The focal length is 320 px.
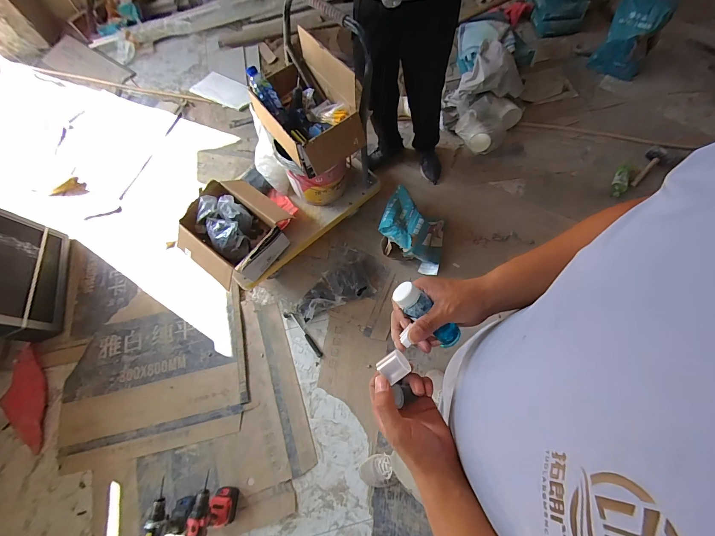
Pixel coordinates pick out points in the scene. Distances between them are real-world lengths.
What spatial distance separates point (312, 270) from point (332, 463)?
0.849m

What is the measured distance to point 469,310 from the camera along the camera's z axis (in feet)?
1.302

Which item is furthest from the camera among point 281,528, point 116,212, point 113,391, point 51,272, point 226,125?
point 226,125

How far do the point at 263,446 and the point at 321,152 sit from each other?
118.3 centimetres

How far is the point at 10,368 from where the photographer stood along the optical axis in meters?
1.517

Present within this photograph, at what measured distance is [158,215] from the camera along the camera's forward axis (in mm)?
1794

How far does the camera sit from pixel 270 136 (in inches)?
50.83

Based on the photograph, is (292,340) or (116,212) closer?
(292,340)

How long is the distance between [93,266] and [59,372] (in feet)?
1.699

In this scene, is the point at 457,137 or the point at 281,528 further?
the point at 457,137

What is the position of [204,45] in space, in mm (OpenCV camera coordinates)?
(-1051, -1526, 2198)

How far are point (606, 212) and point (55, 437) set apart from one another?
2.007 m

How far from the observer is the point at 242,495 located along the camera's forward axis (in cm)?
124.9

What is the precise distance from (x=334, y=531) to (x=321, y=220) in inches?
49.04

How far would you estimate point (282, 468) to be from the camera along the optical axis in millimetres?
1274

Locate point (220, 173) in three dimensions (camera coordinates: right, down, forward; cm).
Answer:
(-81.0, -56.2, 189.4)

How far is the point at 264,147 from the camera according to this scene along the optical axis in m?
1.353

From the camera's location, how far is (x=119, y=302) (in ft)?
5.098

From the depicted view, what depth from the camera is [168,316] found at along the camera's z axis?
154.1 centimetres

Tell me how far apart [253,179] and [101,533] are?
61.29 inches

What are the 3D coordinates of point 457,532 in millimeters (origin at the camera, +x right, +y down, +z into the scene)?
(98, 260, 314)

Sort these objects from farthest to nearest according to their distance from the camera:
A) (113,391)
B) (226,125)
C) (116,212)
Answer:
(226,125) → (116,212) → (113,391)
